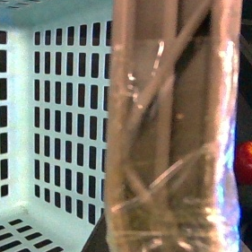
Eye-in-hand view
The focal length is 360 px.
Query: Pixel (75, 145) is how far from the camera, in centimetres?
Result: 33.1 centimetres
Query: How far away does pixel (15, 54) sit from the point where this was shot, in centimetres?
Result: 35.0 centimetres
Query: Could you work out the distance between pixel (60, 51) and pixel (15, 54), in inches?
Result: 2.2 inches
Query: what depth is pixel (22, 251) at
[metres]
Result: 0.322 metres
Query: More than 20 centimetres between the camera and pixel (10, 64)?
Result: yes
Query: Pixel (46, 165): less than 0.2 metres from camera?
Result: no
